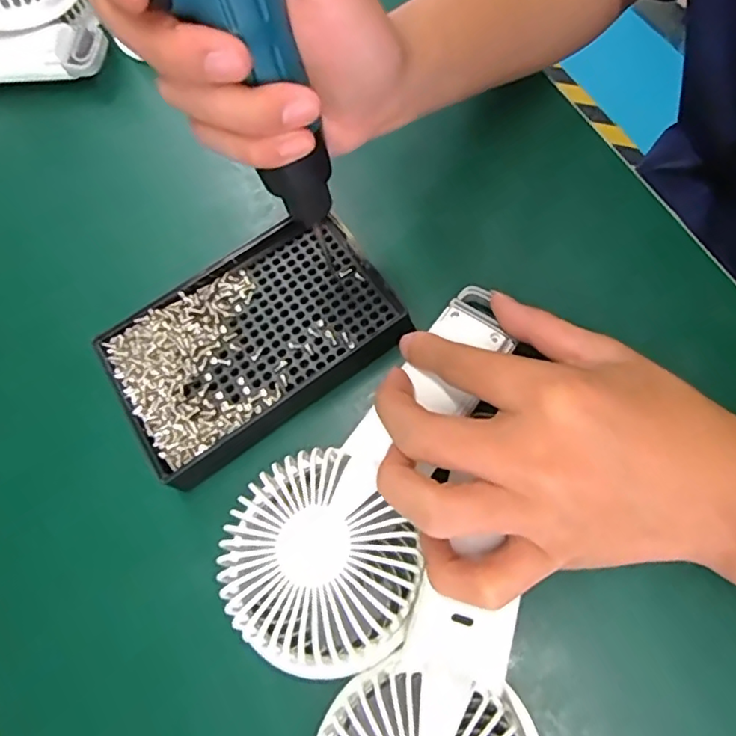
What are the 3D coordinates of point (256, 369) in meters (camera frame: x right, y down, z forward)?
(-0.055, -0.001, 0.301)

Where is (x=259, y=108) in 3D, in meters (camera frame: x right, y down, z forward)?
(-0.038, -0.091, 0.198)

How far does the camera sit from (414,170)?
34.6 cm

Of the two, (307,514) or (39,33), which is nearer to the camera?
(307,514)

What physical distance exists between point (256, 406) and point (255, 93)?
0.489ft

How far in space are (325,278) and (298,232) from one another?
0.110 ft

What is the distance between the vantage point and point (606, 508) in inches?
8.35

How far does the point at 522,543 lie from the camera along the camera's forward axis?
0.730ft

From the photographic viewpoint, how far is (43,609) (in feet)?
0.982

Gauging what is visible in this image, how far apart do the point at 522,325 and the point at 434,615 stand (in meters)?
0.128

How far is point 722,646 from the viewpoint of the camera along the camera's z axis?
9.43 inches

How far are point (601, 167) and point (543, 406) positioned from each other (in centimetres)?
20.7

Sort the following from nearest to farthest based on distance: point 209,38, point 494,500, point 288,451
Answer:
1. point 209,38
2. point 494,500
3. point 288,451

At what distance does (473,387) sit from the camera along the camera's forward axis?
0.227 m

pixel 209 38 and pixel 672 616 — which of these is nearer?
pixel 209 38

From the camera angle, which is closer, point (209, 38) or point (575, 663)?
point (209, 38)

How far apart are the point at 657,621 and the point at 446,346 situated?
0.146m

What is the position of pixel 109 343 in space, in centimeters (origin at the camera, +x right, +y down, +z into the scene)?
(-12.9, -1.4, 31.0)

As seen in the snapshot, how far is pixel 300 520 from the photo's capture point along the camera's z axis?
245 millimetres

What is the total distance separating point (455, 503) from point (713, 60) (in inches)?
11.02

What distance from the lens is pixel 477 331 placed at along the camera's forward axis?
0.899 feet

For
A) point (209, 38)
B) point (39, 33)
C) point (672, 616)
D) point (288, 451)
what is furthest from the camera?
point (39, 33)

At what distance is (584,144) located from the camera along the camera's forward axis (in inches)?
13.30
